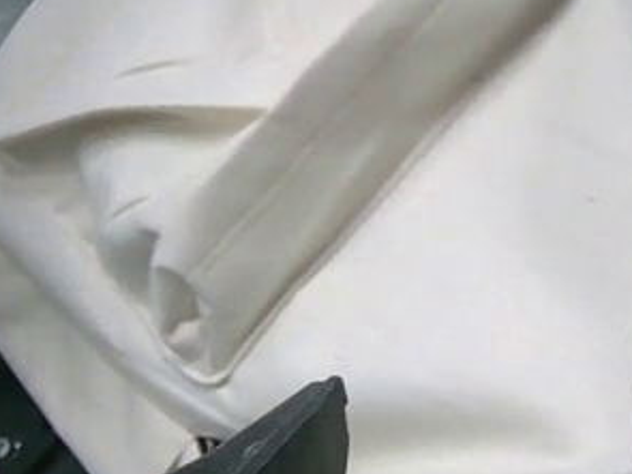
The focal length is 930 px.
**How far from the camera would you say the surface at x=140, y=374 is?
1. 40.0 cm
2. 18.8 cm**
1

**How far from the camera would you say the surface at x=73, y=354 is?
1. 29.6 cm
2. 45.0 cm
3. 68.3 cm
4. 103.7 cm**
2

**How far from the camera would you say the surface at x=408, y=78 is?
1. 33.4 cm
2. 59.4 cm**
1

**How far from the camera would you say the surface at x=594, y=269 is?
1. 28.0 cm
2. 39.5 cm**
1

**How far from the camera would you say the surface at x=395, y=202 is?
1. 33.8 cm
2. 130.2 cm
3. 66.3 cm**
1

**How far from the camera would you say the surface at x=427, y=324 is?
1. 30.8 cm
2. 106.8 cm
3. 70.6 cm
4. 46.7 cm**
1

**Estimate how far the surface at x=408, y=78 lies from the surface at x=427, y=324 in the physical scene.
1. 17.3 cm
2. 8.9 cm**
2

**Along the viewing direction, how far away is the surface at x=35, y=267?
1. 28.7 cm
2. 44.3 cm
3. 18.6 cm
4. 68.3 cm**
2

